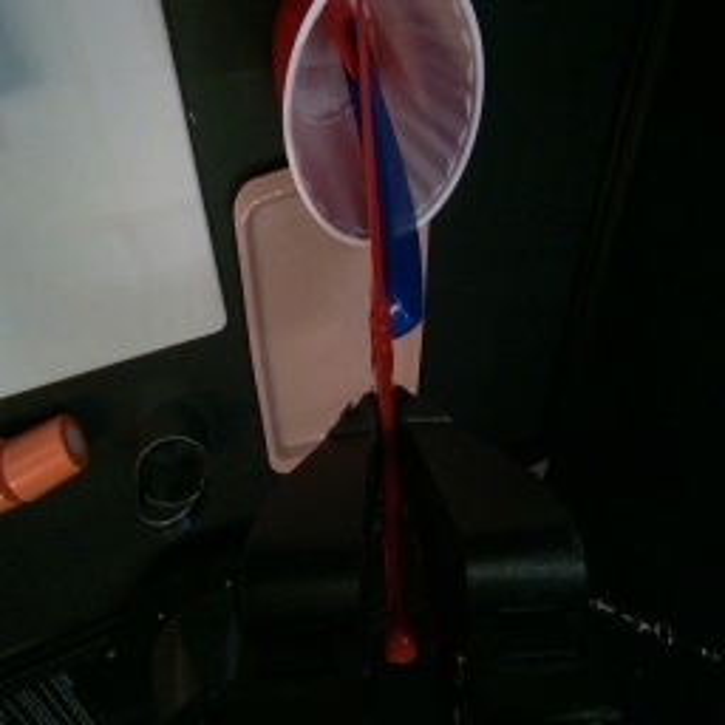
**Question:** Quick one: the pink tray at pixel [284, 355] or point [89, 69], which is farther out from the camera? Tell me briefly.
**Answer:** The pink tray at pixel [284, 355], I'd say.

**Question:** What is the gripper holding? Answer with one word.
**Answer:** Utensil

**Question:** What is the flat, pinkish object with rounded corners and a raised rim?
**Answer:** A tray

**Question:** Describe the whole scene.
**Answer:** A black gripper holds a thin red utensil over a dark surface, with its far end reaching into a pale, translucent cup that also has a blue utensil in it. A pinkish tray lies beneath, and a white flat panel is at the upper left. An orange cylindrical object and a small clear, round-rimmed item sit at the lower left.

